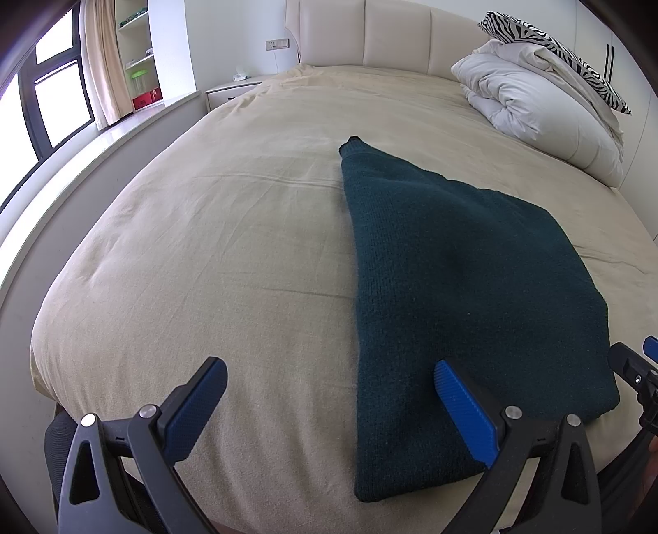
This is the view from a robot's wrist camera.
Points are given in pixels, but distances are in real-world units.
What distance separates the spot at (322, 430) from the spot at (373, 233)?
about 122 millimeters

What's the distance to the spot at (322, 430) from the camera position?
about 119 millimeters

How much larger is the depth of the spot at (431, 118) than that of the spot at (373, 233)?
about 288 millimeters

